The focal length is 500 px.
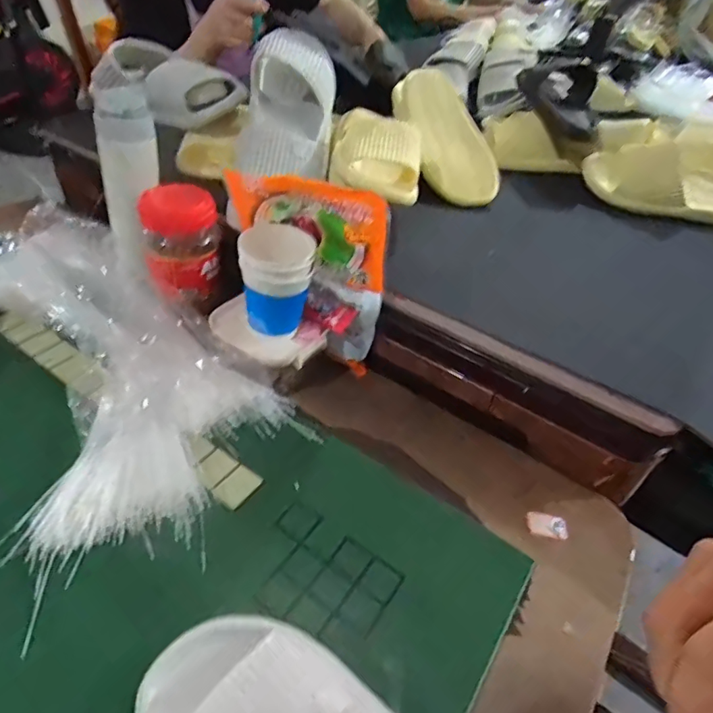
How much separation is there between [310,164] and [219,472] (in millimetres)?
407

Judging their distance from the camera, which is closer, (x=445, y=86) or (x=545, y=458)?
(x=545, y=458)

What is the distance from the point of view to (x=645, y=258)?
35.19 inches

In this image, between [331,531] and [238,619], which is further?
[331,531]

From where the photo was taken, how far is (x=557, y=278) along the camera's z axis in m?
1.052

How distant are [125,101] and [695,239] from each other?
84.2cm

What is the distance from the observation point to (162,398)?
19.39 inches

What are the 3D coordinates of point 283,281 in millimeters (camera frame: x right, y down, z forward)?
(-70, -72, 480)

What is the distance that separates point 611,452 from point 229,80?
2.270 feet

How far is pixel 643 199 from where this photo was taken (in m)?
0.780

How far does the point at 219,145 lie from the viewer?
2.330 feet

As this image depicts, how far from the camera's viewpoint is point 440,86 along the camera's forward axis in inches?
30.70

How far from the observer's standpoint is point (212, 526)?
42.7 centimetres

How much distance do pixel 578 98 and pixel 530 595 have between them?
0.872 meters

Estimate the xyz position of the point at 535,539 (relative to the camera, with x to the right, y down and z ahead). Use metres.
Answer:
(0.163, 0.167, 0.457)

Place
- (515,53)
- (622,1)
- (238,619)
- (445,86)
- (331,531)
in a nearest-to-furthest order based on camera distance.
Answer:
(238,619) → (331,531) → (445,86) → (515,53) → (622,1)

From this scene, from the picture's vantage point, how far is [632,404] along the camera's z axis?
454 mm

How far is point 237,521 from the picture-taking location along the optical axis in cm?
43.3

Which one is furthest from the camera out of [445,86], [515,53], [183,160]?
[515,53]

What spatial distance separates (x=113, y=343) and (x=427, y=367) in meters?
0.347

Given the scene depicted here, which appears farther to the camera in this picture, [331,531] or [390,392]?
[390,392]

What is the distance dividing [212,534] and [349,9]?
118.9 cm

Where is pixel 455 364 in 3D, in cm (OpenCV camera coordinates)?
(10.6, 0.9, 53.8)
